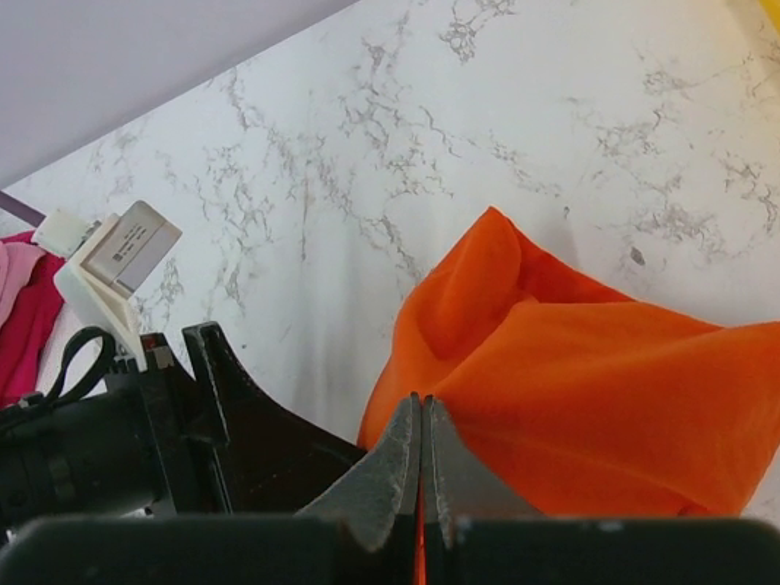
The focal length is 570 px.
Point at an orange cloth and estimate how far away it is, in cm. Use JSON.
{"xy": [612, 404], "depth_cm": 19.7}
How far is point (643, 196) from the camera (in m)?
0.33
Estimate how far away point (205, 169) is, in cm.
55.0
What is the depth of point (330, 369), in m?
0.39
